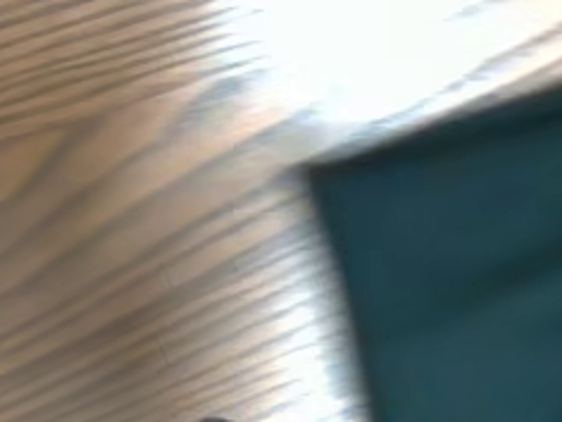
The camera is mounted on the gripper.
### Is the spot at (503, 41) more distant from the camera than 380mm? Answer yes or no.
No.

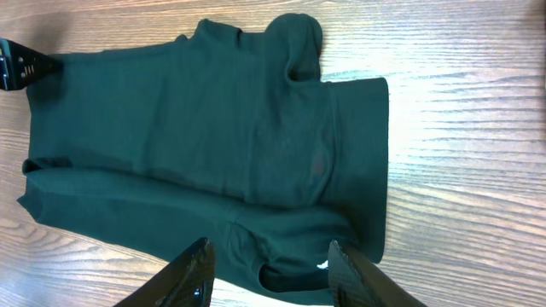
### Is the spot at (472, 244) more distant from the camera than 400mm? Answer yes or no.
No.

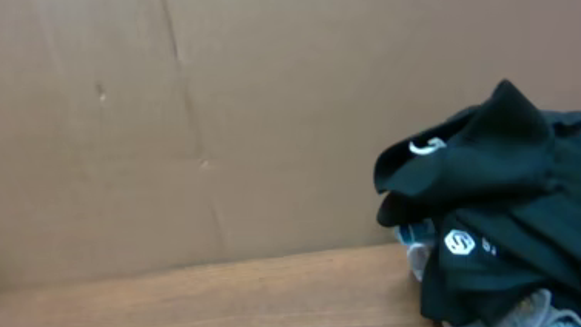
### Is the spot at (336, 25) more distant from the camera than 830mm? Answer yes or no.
No.

